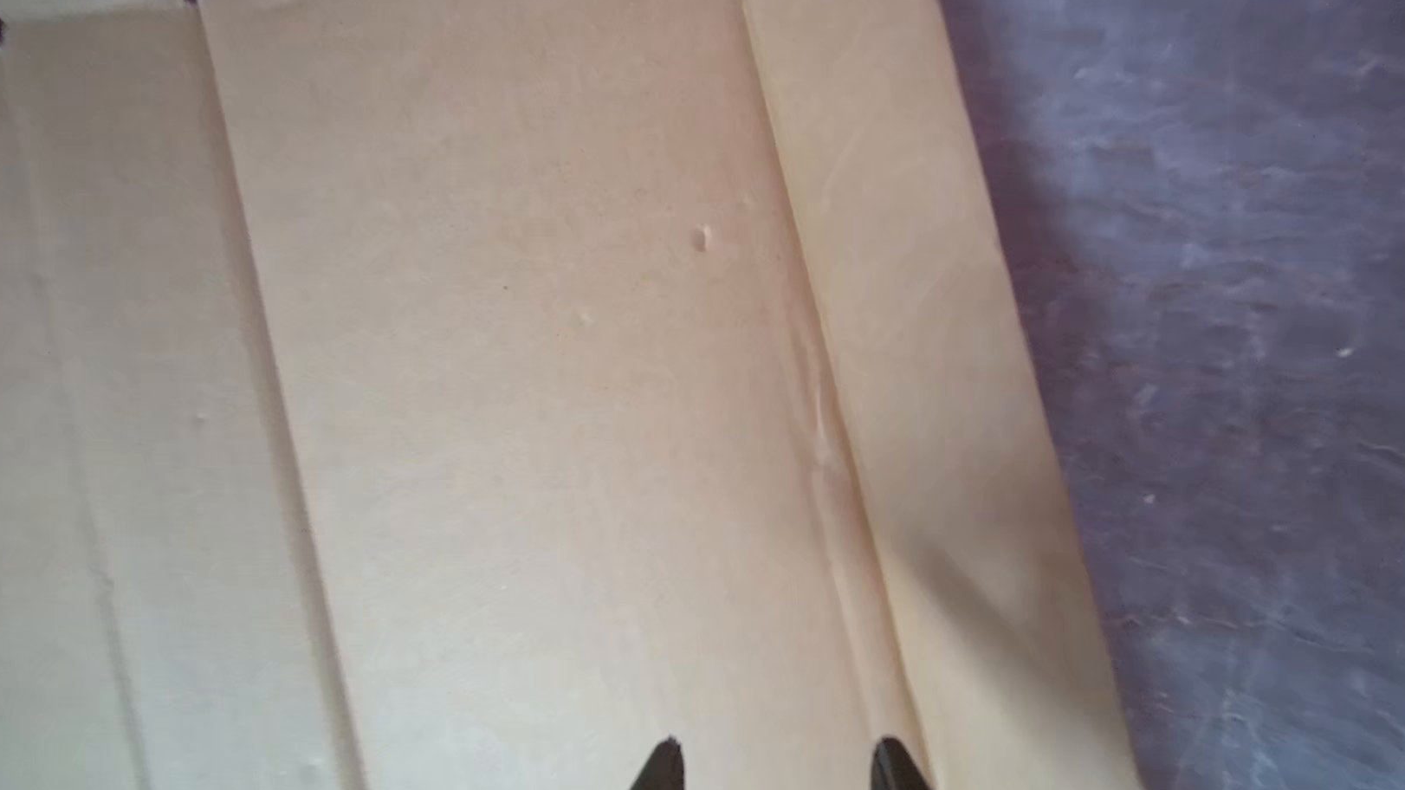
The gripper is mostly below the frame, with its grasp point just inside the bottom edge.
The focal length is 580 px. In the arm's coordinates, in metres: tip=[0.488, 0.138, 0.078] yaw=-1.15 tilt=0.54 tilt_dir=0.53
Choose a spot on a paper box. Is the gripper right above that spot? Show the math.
Paper box: at (534, 391)
Where the gripper would land: (787, 665)
Offset right in the image ≈ -0.072 m
Offset up in the image ≈ 0.070 m
Image right, in the arm's axes = (cos(yaw), sin(yaw)) = (cos(-1.15), sin(-1.15)) = (0.408, -0.913)
Image up, in the arm's axes = (-sin(yaw), cos(yaw)) = (0.913, 0.408)
Move = offset right × image right + offset up × image up = -0.072 × (0.408, -0.913) + 0.070 × (0.913, 0.408) = (0.035, 0.094) m
New position = tip + move = (0.488, 0.138) + (0.035, 0.094) = (0.523, 0.232) m
Length of the move = √(0.035² + 0.094²) = 0.100 m
Lined up (within 0.02 m)? 0.100 ≥ 0.02, so no
